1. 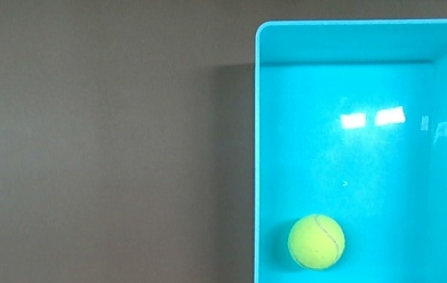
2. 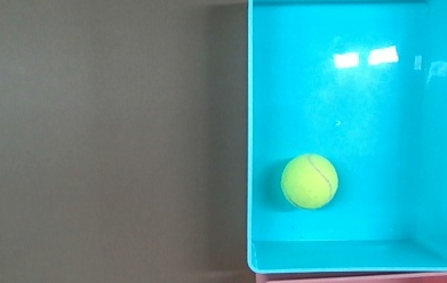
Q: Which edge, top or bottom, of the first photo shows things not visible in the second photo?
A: top
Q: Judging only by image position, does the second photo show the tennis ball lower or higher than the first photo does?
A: higher
